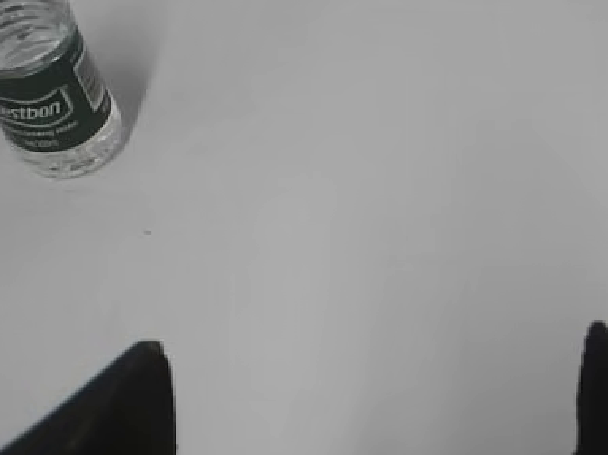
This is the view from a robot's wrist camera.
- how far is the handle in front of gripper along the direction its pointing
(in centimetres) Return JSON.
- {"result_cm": null}
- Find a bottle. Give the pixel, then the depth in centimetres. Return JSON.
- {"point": [32, 70], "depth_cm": 36}
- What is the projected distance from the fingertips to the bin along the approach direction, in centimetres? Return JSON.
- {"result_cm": null}
